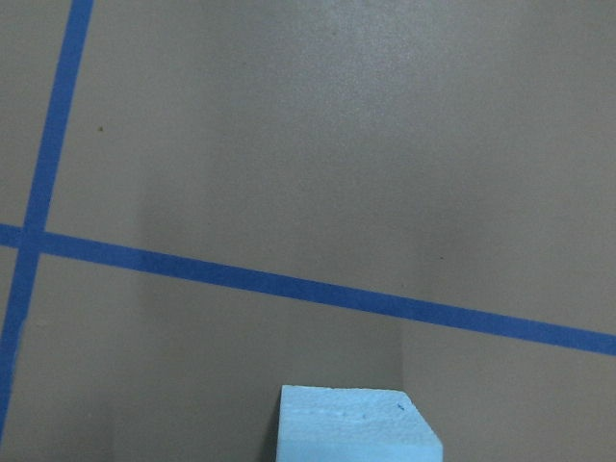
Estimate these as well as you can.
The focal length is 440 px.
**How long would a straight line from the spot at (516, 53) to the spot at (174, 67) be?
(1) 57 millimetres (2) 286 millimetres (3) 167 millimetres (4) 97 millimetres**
3

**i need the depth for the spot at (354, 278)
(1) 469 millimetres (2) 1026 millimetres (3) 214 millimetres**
3

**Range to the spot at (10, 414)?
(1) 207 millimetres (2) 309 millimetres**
1

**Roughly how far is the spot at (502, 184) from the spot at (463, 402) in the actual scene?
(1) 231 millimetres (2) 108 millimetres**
2

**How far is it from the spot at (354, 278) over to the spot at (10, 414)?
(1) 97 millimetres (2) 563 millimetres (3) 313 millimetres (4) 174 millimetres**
4

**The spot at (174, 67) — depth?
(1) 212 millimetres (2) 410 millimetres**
1

